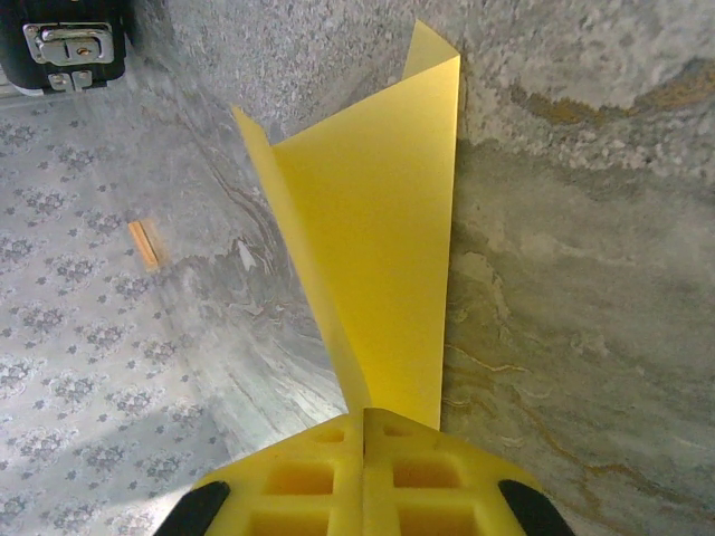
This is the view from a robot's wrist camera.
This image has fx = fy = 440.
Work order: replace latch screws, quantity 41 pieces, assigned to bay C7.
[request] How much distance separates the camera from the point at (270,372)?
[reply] Looks like 0.293 m.
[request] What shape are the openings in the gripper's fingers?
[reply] Roughly rectangular
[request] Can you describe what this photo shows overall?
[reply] A yellow gripper is at a folded piece of yellow paper over a grey, stone-patterned surface. A black object with a shiny metal latch sits in the top left corner, and a small orange-brown piece lies near a grey floral-patterned surface on the left.
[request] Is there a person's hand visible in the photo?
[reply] No, none is visible.
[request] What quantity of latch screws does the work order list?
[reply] The work order lists 41 pieces.
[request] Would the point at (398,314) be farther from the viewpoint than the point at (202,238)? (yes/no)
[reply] No.
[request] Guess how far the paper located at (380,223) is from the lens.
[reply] The paper located at (380,223) sits about 0.119 m away.
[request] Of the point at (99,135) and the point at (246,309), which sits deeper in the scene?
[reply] The point at (99,135) is farther.
